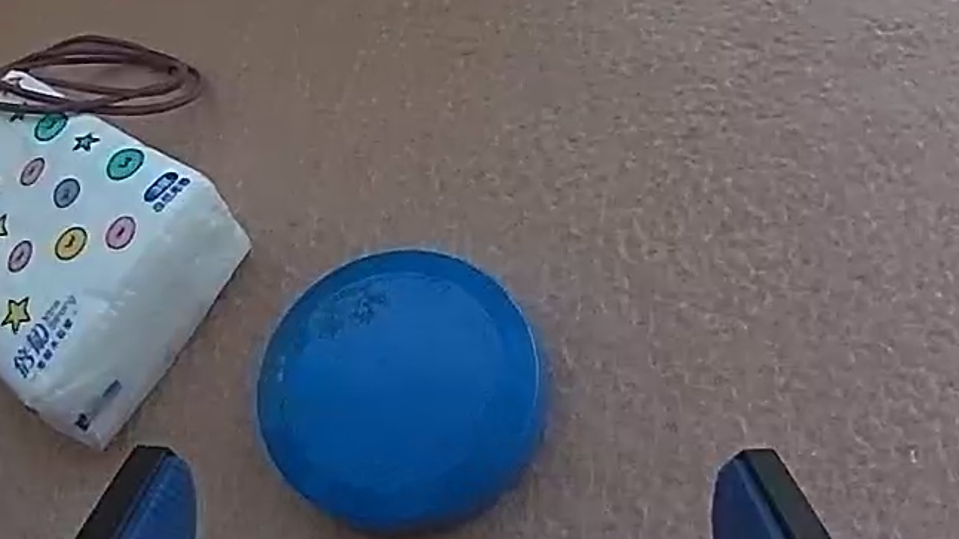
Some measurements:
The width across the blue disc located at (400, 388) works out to 5.0 cm.
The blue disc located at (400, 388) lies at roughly 15.1 cm from the camera.
